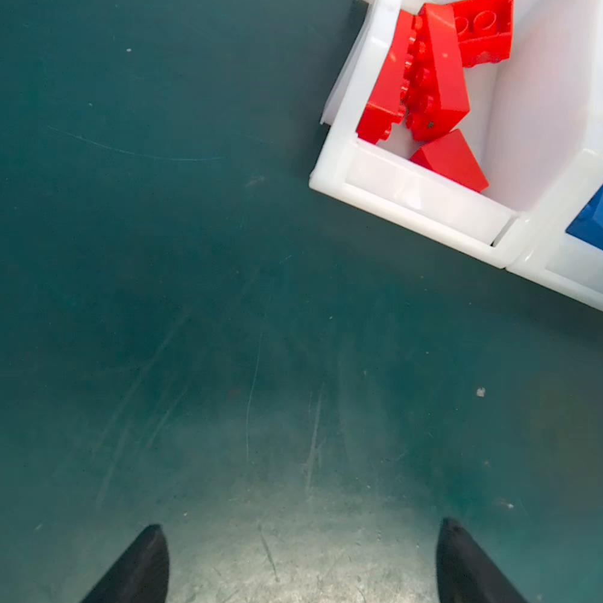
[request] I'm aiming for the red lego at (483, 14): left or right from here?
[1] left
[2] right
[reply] 2
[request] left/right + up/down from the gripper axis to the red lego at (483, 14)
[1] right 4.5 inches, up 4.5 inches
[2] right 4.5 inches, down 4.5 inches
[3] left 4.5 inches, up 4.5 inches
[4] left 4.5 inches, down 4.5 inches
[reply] 1
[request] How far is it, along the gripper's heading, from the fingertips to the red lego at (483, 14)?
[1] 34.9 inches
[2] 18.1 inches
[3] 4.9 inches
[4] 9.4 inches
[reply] 4
